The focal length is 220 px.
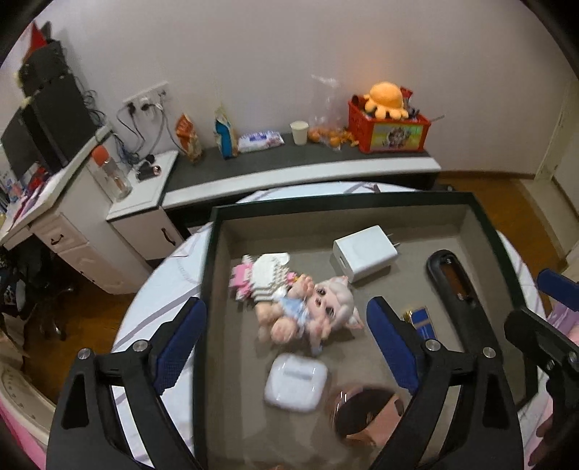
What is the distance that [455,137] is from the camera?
100.5cm

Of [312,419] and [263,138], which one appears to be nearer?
[312,419]

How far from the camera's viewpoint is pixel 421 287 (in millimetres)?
186

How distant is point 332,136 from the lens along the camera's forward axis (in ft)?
2.87

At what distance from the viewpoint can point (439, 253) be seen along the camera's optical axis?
188 millimetres

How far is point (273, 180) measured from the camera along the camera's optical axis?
778 millimetres

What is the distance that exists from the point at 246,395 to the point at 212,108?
1.01 metres

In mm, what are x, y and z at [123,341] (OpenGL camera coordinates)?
(-179, -116, -181)

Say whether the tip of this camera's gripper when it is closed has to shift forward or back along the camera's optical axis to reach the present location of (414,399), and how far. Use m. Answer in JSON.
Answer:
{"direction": "back", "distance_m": 0.086}

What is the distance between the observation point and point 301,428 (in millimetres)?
128

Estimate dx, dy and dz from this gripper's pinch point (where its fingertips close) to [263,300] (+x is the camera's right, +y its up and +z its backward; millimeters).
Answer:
(-17, -17, -47)

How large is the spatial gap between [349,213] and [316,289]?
85 mm

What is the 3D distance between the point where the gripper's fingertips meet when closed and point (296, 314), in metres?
0.02

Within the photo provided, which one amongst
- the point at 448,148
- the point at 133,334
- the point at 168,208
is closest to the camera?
the point at 133,334

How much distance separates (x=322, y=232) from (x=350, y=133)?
87.0 centimetres

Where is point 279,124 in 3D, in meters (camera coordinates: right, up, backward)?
(-0.022, 0.519, -0.932)

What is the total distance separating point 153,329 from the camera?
18.7 cm

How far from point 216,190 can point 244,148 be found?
25.1 cm

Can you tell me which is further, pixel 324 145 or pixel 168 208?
pixel 324 145

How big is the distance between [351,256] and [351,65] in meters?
0.94

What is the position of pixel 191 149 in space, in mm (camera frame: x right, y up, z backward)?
(-405, 385, -865)

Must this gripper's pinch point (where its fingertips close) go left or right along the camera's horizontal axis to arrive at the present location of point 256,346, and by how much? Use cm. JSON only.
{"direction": "left", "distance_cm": 2.3}

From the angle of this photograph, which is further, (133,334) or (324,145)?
(324,145)

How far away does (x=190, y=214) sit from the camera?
2.710 ft

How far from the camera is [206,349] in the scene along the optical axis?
0.14 metres

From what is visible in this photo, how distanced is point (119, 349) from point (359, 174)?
2.749ft

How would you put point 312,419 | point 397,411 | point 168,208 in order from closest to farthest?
point 397,411 < point 312,419 < point 168,208
